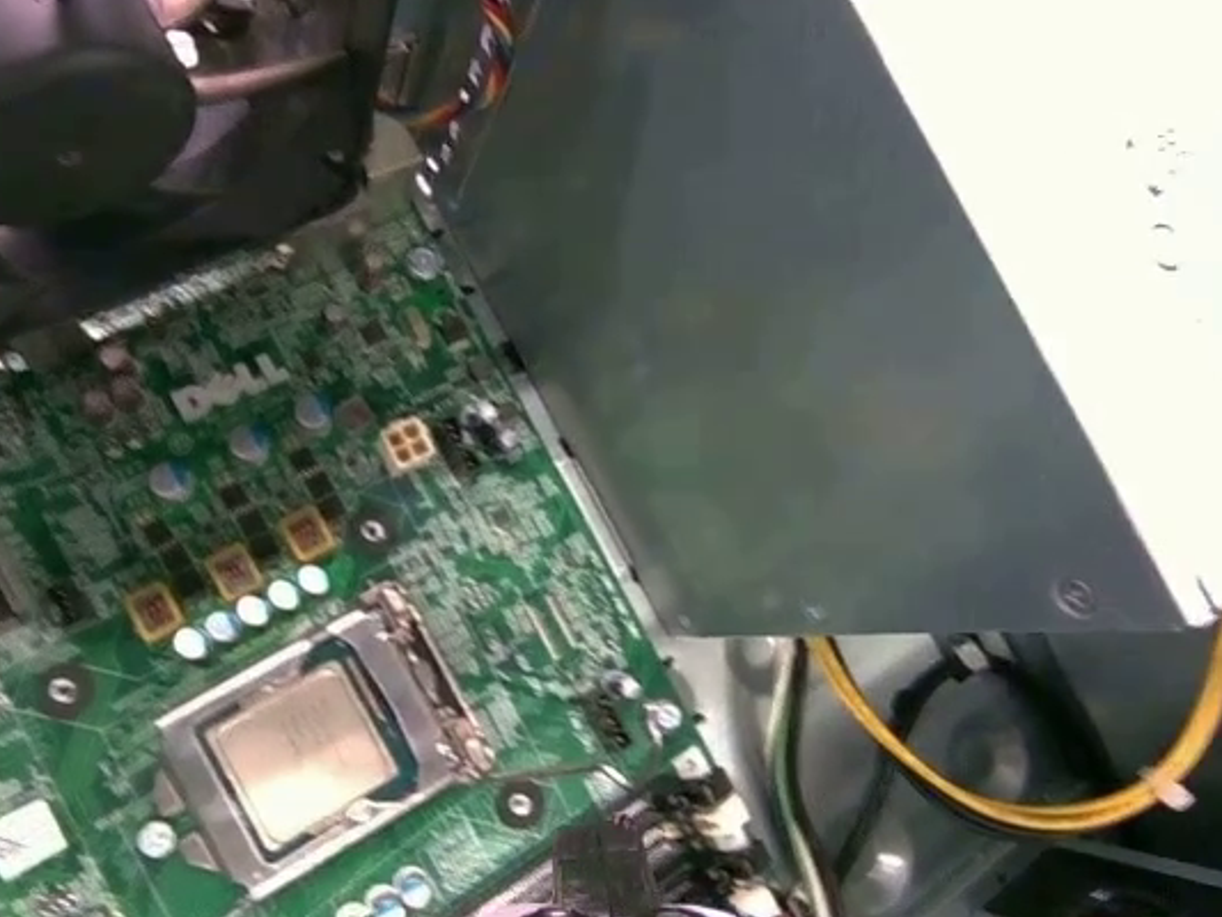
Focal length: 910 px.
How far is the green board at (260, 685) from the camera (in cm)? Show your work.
Actual size: about 14.1 cm
Edge pixels: (93, 351), (366, 896)
Size in pixels = sqrt((366 - 93)^2 + (896 - 351)^2) = 610 px
Depth = focal length * actual size / size in pixels = 910 * 14.1 / 610 = 21.0 cm
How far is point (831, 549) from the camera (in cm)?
16.4
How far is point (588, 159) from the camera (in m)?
0.173
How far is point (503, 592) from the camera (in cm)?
22.9
